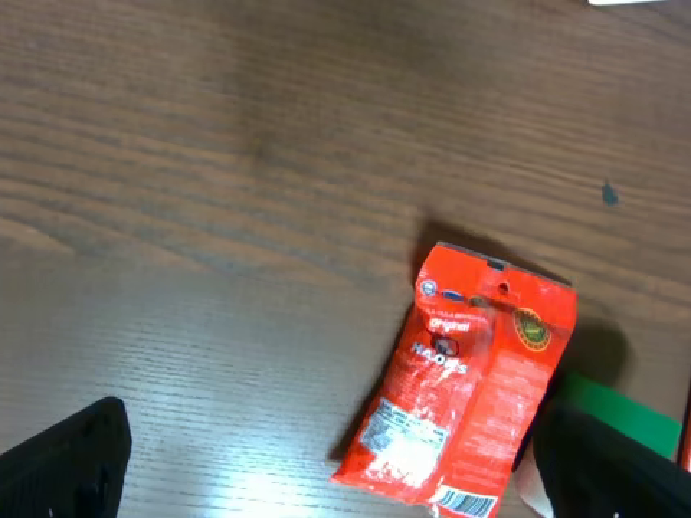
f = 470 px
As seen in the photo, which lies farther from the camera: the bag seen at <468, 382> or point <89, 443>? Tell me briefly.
The bag seen at <468, 382>, by depth.
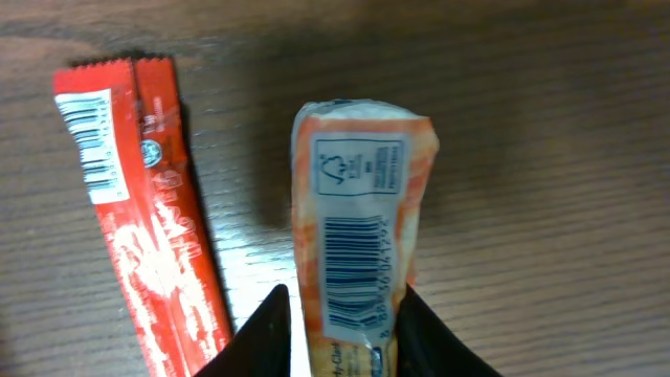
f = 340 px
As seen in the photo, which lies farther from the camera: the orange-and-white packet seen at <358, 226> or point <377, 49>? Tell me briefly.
Point <377, 49>, by depth.
